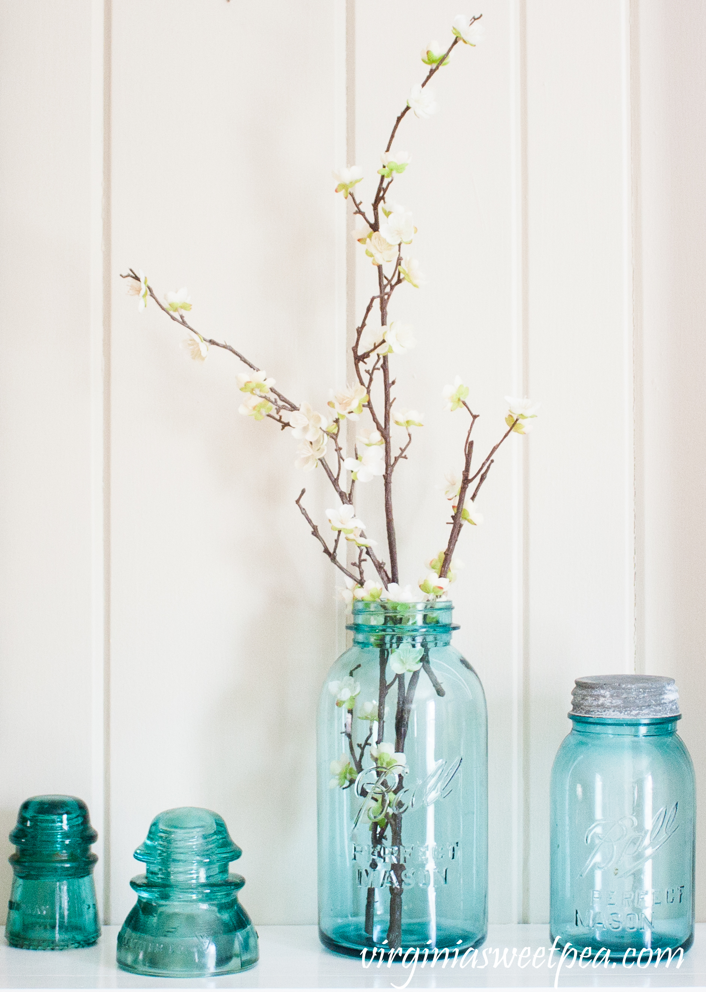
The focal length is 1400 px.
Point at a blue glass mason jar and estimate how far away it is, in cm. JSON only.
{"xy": [401, 786], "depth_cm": 91.1}
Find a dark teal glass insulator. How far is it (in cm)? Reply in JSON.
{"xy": [187, 902], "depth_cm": 87.9}
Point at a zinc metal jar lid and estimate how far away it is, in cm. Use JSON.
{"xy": [626, 696], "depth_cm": 90.5}
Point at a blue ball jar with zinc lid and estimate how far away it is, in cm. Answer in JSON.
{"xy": [624, 819], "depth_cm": 91.8}
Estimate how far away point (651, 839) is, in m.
0.917
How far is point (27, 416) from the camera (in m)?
1.009
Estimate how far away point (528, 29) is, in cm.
102.1
